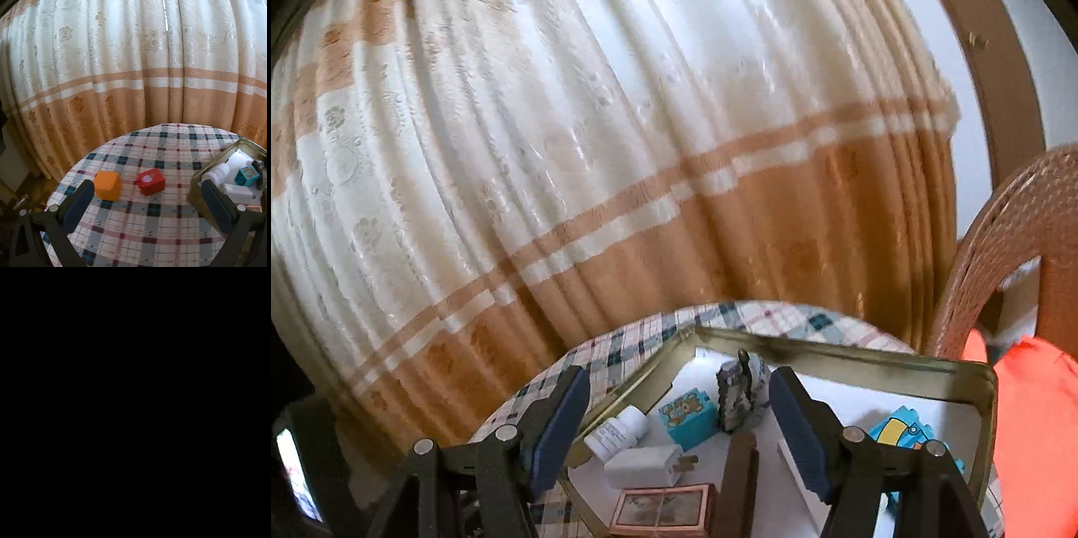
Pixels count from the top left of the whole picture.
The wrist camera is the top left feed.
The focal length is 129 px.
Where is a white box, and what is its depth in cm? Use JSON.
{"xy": [238, 190], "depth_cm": 15.5}
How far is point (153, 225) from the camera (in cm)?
16.9
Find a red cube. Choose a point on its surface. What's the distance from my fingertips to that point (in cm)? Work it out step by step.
Where the fingertips would meet: pixel (147, 177), depth ≈ 13.1 cm
Red cube: pixel (151, 184), depth ≈ 20.1 cm
Ahead = object depth - fingertip depth = 20.1 - 13.1 = 7.0 cm
Right of the fingertips ≈ 0.6 cm
Down from the fingertips ≈ 3.0 cm
Total distance = √(ahead² + right² + down²) = √(7.0² + 0.6² + 3.0²) = 7.6 cm
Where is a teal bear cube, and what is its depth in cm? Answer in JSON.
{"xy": [246, 176], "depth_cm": 17.7}
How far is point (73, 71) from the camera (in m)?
0.416
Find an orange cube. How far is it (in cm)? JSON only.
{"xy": [107, 185], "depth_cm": 19.5}
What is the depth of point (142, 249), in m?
0.137
